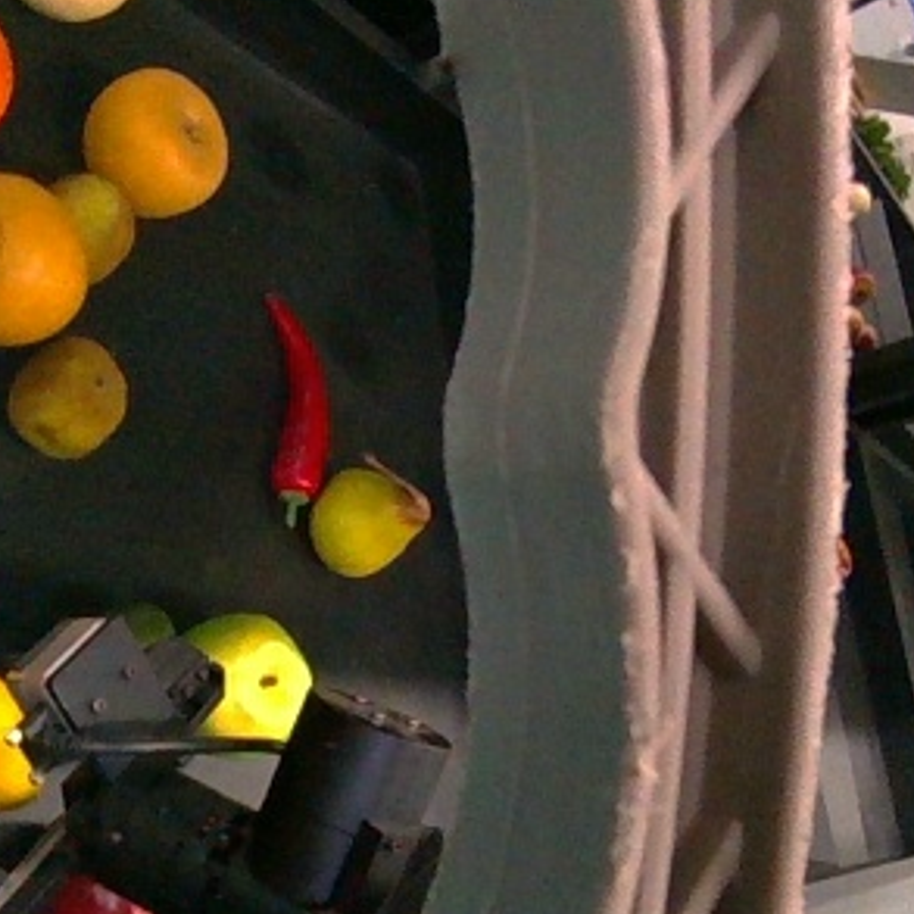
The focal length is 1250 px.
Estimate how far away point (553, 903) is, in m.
0.065
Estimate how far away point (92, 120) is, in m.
0.700
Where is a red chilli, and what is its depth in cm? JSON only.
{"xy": [304, 428], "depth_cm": 80.1}
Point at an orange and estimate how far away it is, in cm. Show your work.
Position in the image: (14, 241)
Endpoints: (14, 175), (20, 343)
Size in the image = √((20 - 14)² + (343 - 175)²) = 168 px
True size ≈ 7.7 cm
Distance = focal length × true size / size in the image = 1250 × 7.7 / 168 = 57.3 cm
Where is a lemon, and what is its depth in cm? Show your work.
Position in the image: (70, 394)
Endpoints: (25, 440), (109, 356)
Size in the image = √((109 - 25)² + (440 - 356)²) = 119 px
True size ≈ 6.1 cm
Distance = focal length × true size / size in the image = 1250 × 6.1 / 119 = 64.1 cm
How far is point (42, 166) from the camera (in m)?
0.684
